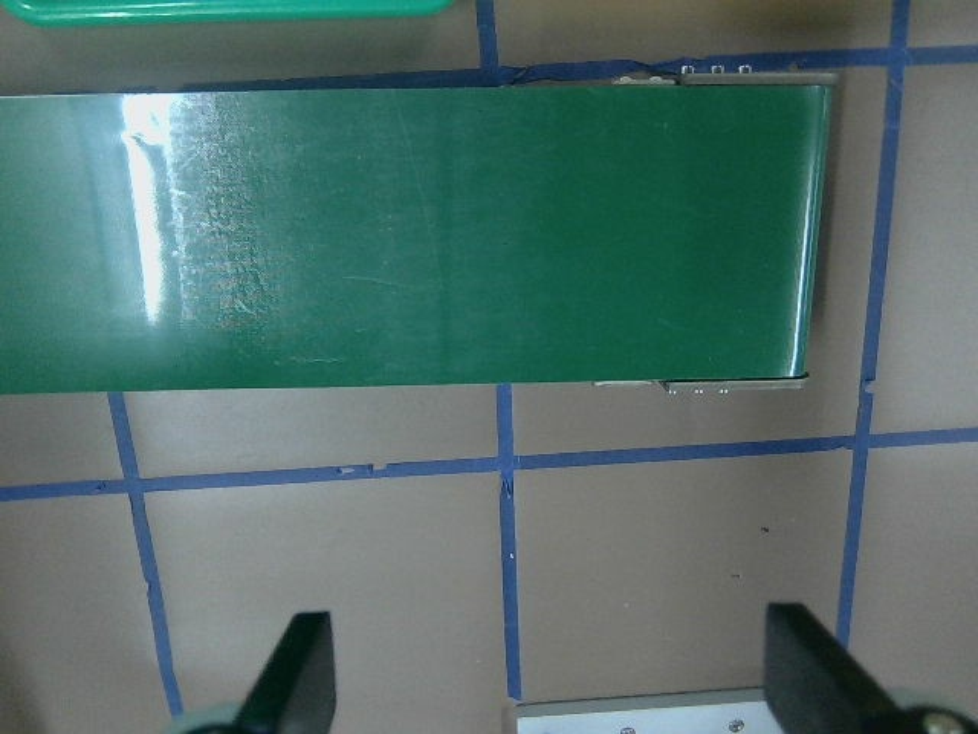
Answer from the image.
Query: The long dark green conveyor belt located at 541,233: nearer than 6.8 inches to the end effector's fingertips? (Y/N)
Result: N
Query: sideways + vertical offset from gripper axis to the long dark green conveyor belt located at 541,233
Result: 0.5 inches to the right, 4.0 inches up
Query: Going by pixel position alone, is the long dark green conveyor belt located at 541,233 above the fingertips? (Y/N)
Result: Y
